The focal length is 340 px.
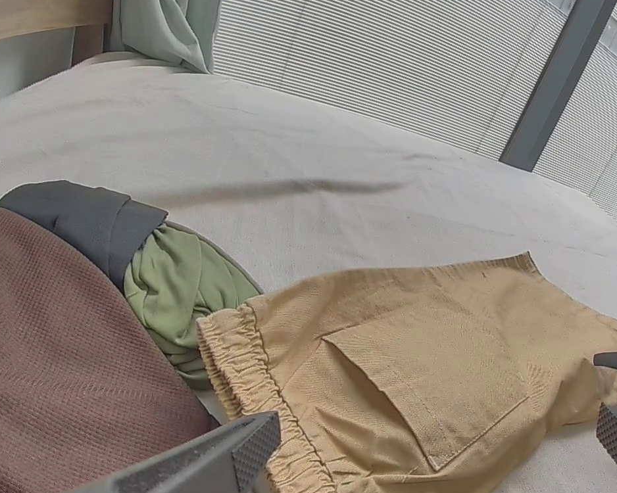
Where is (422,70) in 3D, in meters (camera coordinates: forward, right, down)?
(1.089, 0.371, -0.640)

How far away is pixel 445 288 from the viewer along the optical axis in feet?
1.07

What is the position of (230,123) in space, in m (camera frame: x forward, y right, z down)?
(0.659, -0.158, -0.232)

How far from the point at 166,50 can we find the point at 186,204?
2.511ft

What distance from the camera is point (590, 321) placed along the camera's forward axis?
13.52 inches

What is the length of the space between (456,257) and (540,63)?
1242 millimetres

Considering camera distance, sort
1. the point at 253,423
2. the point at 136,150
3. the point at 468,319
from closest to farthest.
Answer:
the point at 253,423, the point at 468,319, the point at 136,150

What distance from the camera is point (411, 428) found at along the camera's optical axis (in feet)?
0.55

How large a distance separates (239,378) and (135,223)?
169mm

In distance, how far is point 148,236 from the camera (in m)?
0.28

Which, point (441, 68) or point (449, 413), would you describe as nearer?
point (449, 413)

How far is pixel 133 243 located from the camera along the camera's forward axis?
263 millimetres

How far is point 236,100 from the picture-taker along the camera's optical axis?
0.81 m

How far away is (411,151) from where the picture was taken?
2.837 feet

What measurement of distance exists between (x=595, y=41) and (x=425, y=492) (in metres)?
1.60

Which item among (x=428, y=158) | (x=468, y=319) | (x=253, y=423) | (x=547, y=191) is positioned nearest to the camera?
(x=253, y=423)

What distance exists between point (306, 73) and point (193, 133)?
66.2 cm

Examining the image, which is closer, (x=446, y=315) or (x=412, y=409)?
(x=412, y=409)

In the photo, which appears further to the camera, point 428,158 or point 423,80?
point 423,80

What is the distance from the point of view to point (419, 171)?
28.37 inches

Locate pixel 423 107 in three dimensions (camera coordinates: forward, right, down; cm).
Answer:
(116.6, 40.3, -52.6)

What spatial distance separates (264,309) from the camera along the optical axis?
20.9 centimetres

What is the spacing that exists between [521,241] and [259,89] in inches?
33.61
